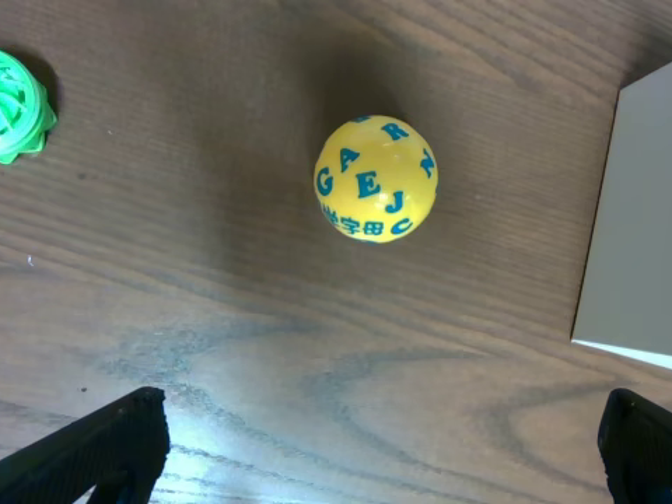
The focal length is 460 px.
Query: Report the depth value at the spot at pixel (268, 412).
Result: About 259 mm.
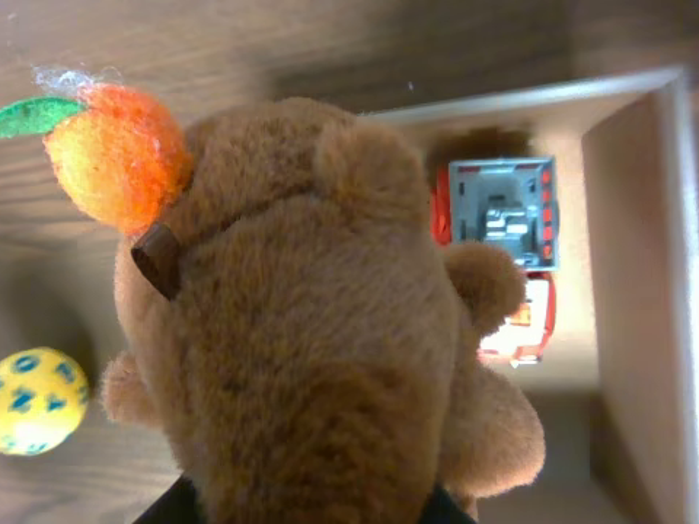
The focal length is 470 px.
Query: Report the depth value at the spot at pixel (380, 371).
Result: About 67 mm.
